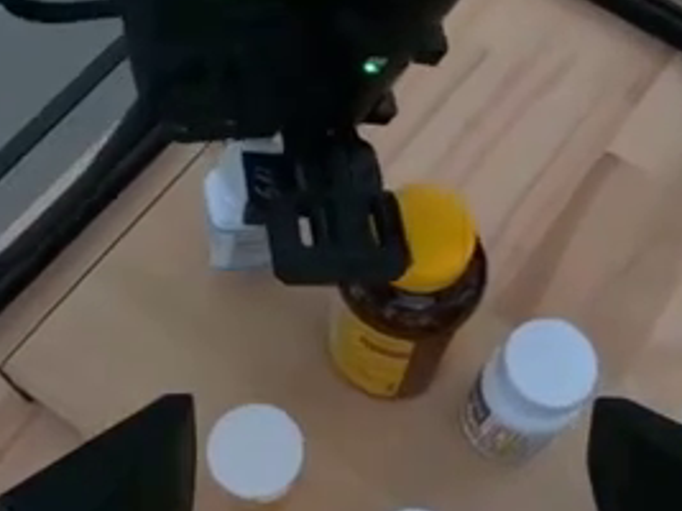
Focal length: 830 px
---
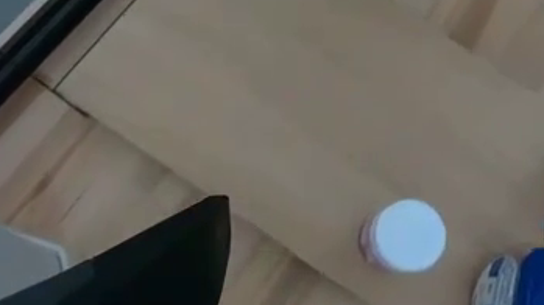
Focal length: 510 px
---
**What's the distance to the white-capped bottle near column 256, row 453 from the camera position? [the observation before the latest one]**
0.379m

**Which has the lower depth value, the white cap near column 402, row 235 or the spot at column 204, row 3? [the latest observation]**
The white cap near column 402, row 235

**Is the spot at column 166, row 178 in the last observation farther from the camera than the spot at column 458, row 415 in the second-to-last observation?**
Nope

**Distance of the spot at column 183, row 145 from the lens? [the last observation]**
0.356m

